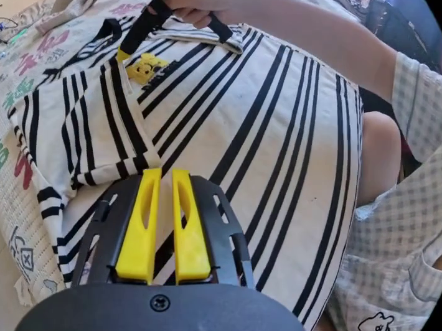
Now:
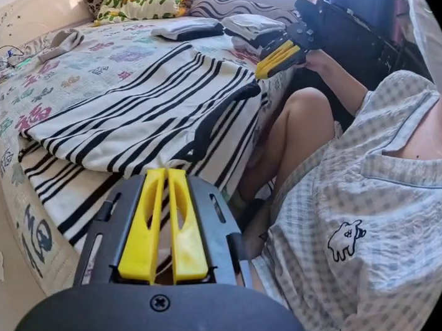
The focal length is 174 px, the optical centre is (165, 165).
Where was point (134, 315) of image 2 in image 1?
on the gripper
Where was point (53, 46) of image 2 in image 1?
[56, 11]
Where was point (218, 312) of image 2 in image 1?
on the gripper
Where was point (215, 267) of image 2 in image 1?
on the gripper
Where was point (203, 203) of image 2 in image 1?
moved
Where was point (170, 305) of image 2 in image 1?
on the gripper
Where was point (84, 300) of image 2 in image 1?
on the gripper
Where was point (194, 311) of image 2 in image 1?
on the gripper
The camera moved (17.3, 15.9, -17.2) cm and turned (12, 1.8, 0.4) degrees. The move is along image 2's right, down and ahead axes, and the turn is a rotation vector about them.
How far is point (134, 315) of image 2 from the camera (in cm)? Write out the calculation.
In image 1: it moves with the camera, so can't triangulate
Depth ≈ 4.1 cm
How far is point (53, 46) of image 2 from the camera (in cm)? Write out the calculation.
In image 1: (56, 11)
Lens distortion: too large to triangulate
Depth ≈ 78.3 cm
